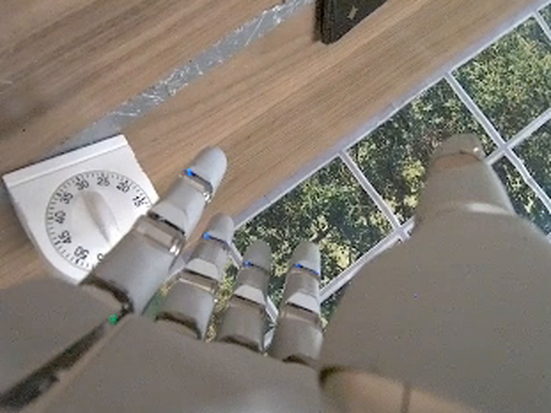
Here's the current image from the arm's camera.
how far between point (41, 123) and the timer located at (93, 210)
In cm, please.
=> 5
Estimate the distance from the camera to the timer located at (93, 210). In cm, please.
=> 25
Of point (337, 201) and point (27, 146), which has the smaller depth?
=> point (27, 146)
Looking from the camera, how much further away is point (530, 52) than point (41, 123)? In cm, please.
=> 41
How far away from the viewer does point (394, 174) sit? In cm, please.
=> 56
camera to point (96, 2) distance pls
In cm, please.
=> 21
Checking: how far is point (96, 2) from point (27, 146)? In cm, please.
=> 9
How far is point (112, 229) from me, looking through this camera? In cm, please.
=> 25
